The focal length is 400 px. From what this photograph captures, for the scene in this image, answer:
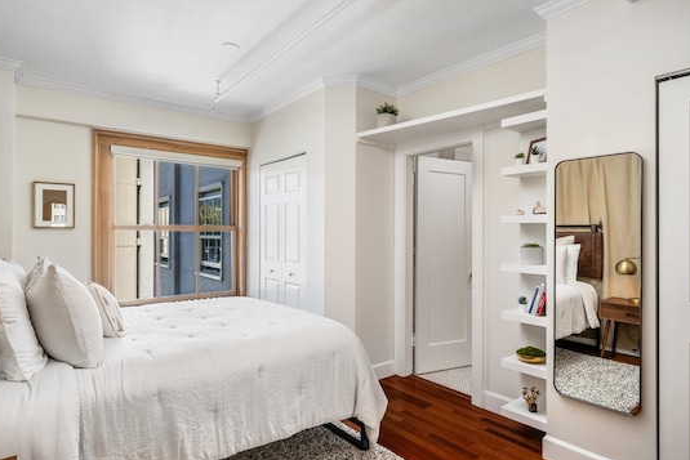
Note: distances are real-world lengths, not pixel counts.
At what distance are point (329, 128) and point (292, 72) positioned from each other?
553mm

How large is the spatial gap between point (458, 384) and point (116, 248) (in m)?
3.52

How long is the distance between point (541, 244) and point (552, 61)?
3.82ft

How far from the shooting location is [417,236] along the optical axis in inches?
151

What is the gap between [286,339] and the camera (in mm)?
2152

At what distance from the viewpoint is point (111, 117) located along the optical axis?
3794mm

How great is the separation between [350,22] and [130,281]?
335 centimetres

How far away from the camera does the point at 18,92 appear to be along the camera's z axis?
334 cm

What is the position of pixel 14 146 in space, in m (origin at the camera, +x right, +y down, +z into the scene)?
(-2.78, -0.71, 3.33)

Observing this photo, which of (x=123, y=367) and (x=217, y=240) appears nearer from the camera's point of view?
(x=123, y=367)

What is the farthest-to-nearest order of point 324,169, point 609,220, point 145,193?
point 145,193
point 324,169
point 609,220

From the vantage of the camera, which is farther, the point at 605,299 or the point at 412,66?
the point at 412,66

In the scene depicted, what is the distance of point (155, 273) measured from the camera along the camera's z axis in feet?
14.2

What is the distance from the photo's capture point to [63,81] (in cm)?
349

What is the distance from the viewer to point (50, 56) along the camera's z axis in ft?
9.87

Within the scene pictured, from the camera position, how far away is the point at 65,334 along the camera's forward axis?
1.62 meters

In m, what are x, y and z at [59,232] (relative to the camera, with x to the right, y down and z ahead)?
(-2.56, 0.02, 3.55)

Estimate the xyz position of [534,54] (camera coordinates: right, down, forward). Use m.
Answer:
(1.31, -1.21, 2.85)

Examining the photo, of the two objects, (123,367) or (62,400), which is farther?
(123,367)

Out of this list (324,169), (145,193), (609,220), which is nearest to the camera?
(609,220)

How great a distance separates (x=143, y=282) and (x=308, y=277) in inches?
74.7

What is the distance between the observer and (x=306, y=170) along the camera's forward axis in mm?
3805

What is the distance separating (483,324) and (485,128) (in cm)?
151
